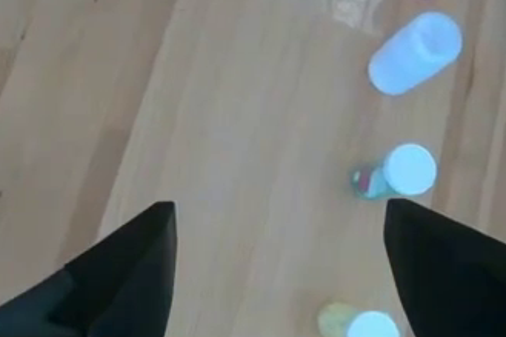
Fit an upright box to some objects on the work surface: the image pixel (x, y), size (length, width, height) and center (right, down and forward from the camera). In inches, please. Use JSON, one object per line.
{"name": "white plastic bottle", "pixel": [431, 42], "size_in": [1.2, 1.2, 2.5], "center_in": [3.7, -2.5, 12.0]}

